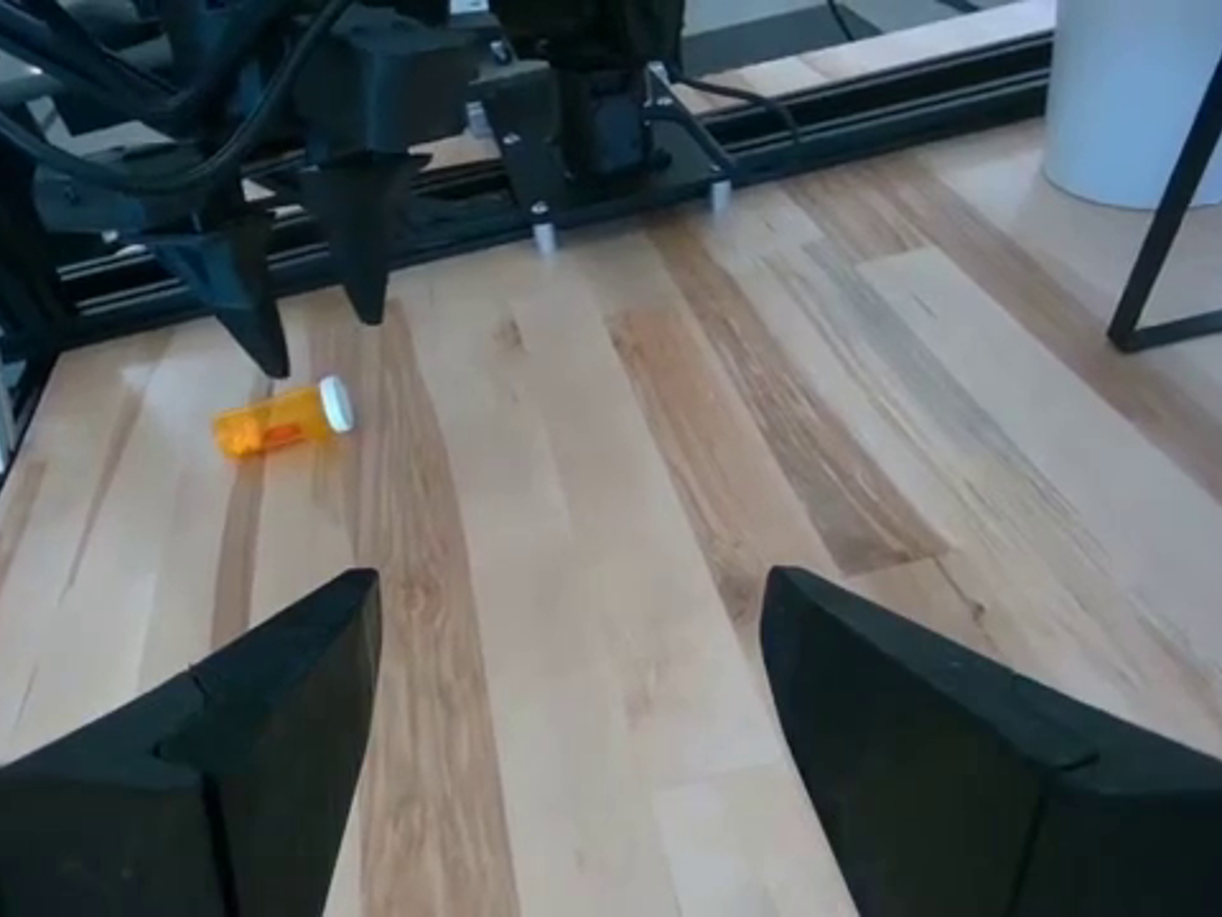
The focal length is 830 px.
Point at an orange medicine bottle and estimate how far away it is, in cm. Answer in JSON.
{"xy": [304, 416], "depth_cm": 39.8}
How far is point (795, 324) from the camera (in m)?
0.40
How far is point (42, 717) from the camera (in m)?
0.32
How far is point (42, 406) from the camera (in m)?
0.47
